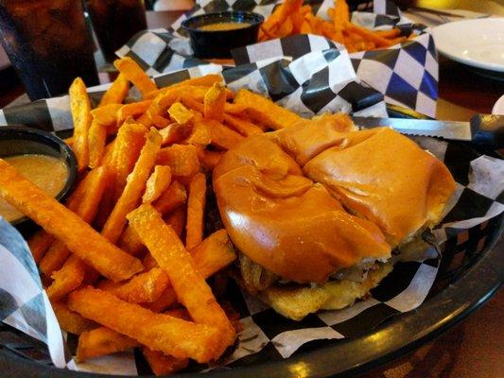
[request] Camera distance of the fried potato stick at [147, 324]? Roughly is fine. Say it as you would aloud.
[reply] twenty-nine centimetres
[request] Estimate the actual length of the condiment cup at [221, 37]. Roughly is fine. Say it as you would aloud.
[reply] six centimetres
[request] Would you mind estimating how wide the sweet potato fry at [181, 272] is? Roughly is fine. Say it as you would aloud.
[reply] one centimetre
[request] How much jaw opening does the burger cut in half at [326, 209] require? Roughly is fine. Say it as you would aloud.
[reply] eleven centimetres
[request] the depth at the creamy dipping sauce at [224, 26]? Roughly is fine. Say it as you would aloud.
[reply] sixty-two centimetres
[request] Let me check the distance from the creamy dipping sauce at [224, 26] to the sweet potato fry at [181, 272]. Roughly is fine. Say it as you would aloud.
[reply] thirty-seven centimetres
